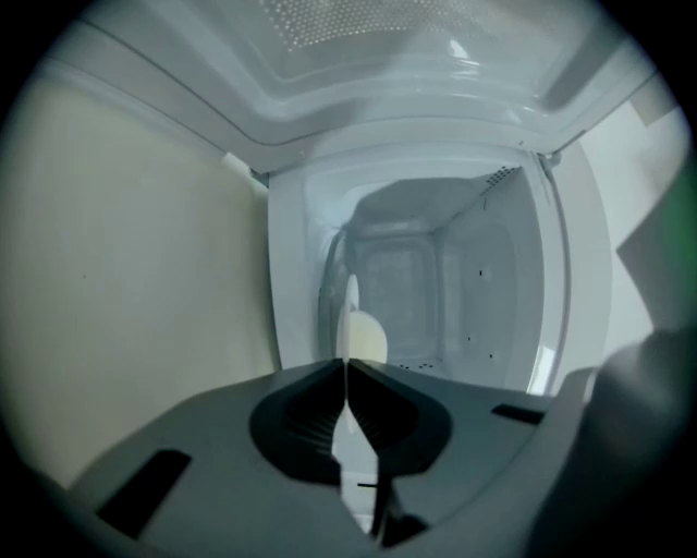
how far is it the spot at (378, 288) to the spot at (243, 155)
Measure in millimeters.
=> I get 291 mm.
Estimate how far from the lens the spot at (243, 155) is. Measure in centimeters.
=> Somewhere near 8.5 cm.
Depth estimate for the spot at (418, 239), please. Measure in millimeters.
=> 314 mm, roughly.
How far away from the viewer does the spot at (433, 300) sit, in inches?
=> It's about 12.1 in away.
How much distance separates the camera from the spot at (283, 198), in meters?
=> The camera is 0.117 m from the spot at (283, 198).
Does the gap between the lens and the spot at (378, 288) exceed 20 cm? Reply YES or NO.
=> YES
